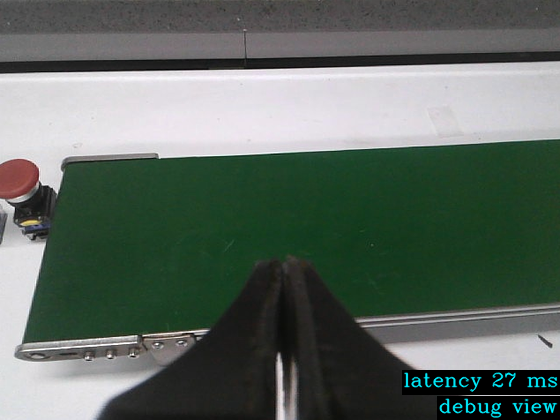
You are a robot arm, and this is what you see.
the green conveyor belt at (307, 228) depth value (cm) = 33.6
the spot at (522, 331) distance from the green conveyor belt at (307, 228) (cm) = 20.5
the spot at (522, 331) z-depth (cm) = 37.0
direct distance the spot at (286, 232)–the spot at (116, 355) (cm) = 14.3
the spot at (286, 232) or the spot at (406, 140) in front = spot at (286, 232)
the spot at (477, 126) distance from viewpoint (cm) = 48.9
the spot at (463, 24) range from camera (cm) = 49.9
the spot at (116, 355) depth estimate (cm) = 29.2
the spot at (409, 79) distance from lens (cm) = 52.7
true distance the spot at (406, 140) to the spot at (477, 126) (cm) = 8.7
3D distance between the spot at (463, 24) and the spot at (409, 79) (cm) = 8.3
